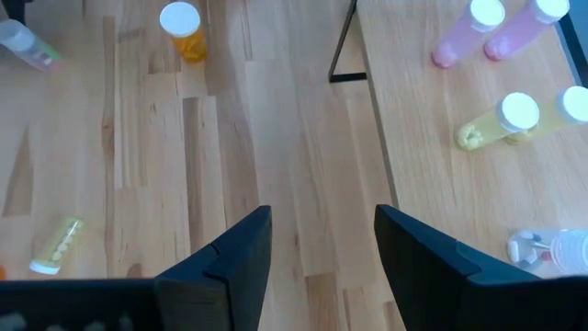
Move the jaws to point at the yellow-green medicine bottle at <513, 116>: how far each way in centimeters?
13.2cm to the right, then 1.8cm up
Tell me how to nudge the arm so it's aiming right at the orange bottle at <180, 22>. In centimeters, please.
15.4cm to the left, then 9.2cm up
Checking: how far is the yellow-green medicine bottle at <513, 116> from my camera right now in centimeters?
19.7cm
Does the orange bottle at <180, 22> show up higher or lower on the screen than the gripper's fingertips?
higher
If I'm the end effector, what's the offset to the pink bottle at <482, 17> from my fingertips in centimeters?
12.2cm to the right, then 8.2cm up, then 14.3cm forward
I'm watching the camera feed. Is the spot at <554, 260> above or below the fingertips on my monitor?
below
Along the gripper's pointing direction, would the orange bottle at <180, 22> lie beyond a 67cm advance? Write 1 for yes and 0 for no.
0
